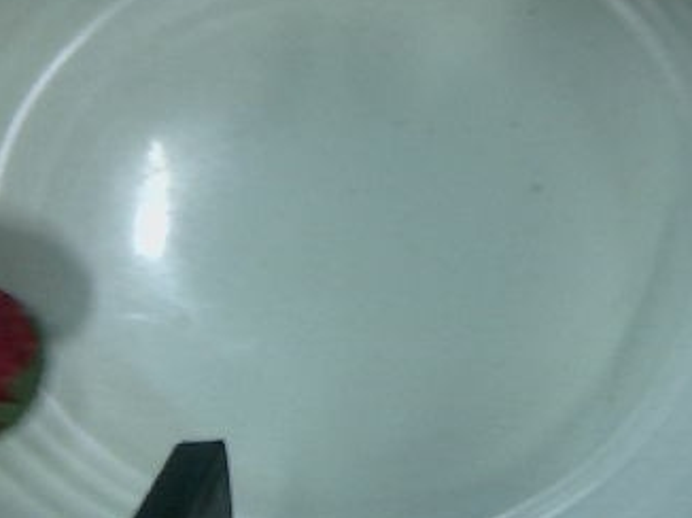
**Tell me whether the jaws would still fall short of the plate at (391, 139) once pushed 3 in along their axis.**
No

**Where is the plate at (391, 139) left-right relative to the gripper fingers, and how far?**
Left: 1 in

